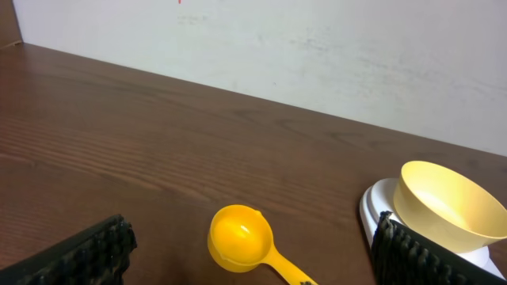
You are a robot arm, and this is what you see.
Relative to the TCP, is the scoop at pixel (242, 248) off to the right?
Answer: No
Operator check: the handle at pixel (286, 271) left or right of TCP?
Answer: For the handle at pixel (286, 271), it's right.
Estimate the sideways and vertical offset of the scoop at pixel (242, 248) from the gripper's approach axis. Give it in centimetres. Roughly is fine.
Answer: Go 1 centimetre left and 15 centimetres down.
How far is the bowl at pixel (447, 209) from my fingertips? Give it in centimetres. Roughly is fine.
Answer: About 35 centimetres straight-line.
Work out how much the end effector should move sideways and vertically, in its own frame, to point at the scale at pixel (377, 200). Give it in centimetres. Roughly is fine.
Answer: The gripper should go 16 centimetres right and 14 centimetres down.
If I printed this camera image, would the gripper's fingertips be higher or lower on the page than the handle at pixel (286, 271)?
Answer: In the camera image, the gripper's fingertips appear higher than the handle at pixel (286, 271).
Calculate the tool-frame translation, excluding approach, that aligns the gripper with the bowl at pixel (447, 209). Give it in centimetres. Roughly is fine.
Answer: The sideways and vertical offset from the gripper's axis to the bowl at pixel (447, 209) is 25 centimetres right and 15 centimetres down.
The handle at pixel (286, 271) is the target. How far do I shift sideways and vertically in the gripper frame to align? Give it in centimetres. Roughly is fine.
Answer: It's 3 centimetres right and 14 centimetres down.
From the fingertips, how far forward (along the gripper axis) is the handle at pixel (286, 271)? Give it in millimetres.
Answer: 92 millimetres or so.
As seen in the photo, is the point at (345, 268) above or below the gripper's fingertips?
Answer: The point at (345, 268) appears below the gripper's fingertips in the photo.
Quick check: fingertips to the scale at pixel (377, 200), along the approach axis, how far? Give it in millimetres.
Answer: Looks like 196 millimetres.
